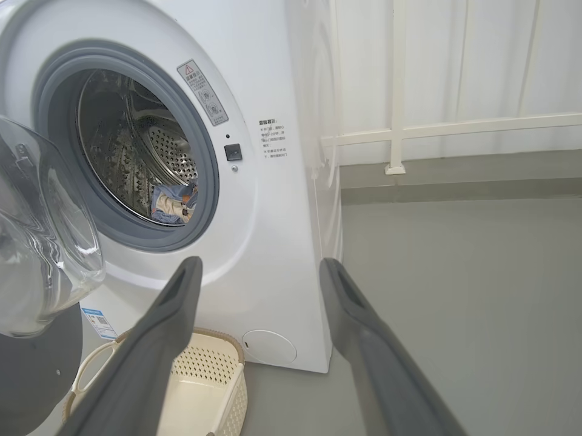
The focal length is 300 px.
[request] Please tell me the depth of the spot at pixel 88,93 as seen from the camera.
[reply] 460 millimeters.
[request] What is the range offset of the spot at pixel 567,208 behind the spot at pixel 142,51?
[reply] 591 millimeters.
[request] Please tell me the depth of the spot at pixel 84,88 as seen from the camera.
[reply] 437 millimeters.
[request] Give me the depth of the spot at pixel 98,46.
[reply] 333 millimeters.
